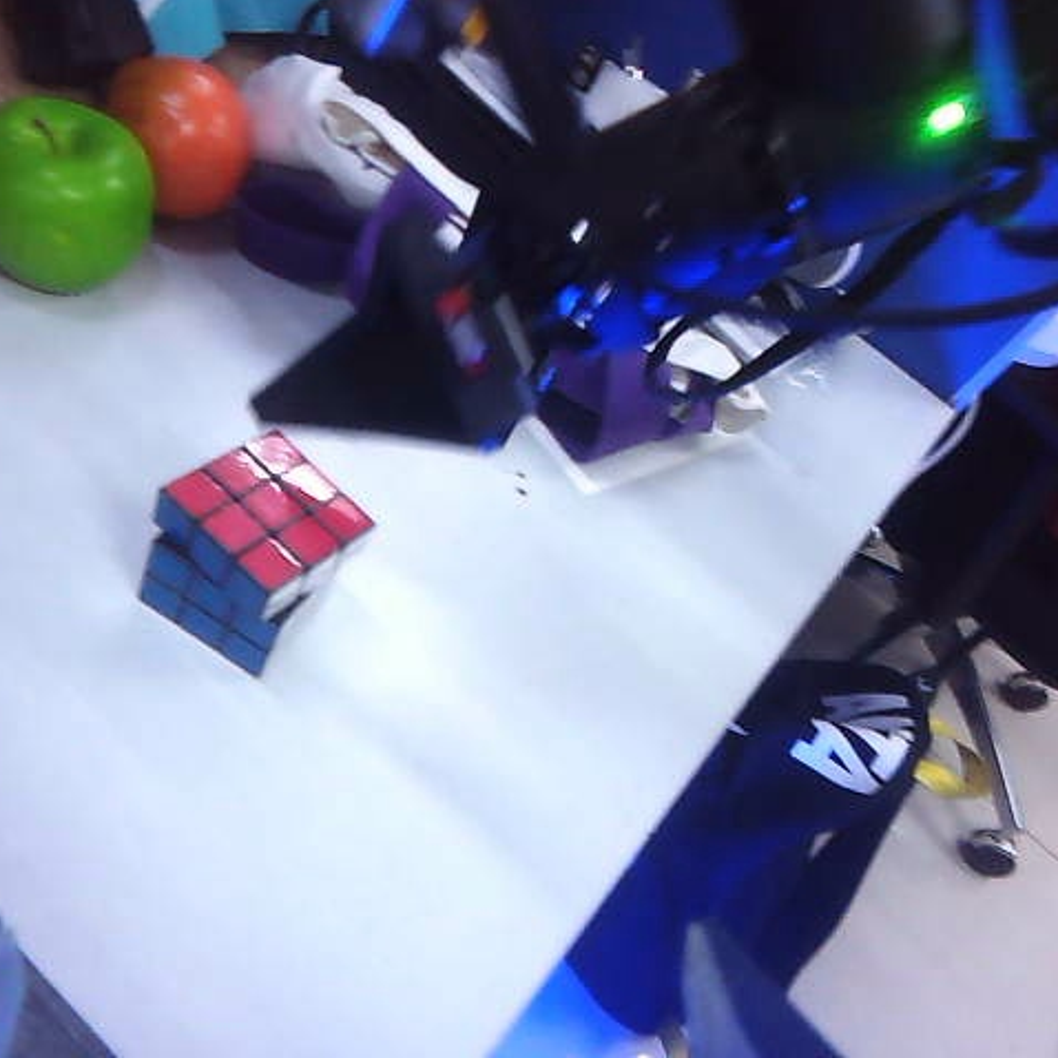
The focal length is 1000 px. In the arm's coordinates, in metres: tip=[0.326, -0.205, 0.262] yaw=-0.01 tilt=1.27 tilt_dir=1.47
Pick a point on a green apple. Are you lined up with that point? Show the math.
Green apple: pixel (58, 182)
Going straight down, the gripper lands: below the picture
Gap right in the picture ≈ -0.118 m
Gap up in the picture ≈ 0.354 m
Picture right, in the arm's axes = (cos(yaw), sin(yaw)) = (cos(-0.01), sin(-0.01)) = (1.000, -0.010)
Picture up, in the arm's axes = (-sin(yaw), cos(yaw)) = (0.010, 1.000)
Move = gap right * picture right + gap up * picture up = -0.118 * (1.000, -0.010) + 0.354 * (0.010, 1.000) = (-0.114, 0.355) m
Goal = tip + move = (0.326, -0.205) + (-0.114, 0.355) = (0.212, 0.150) m
Length of the move = sqrt((-0.114)^2 + 0.355^2) = 0.373 m
Lined up (within 0.02 m)? 0.373 >= 0.02, so no
